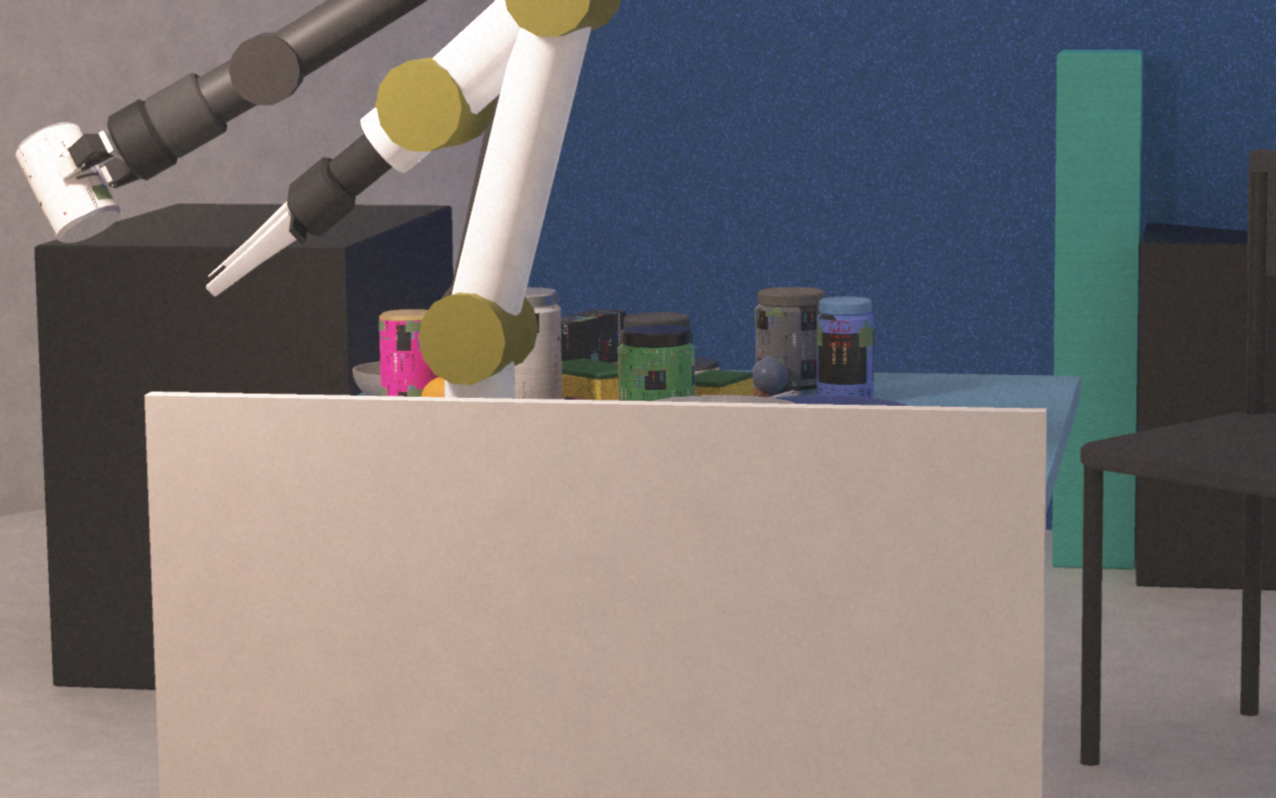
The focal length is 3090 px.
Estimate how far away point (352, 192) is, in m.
3.121
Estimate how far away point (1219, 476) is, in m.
4.163
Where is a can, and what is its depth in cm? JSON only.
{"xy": [70, 198], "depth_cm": 324.9}
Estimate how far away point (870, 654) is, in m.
2.905
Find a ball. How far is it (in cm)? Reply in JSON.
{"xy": [770, 375], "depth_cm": 362.7}
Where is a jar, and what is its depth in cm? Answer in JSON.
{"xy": [790, 332], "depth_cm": 365.7}
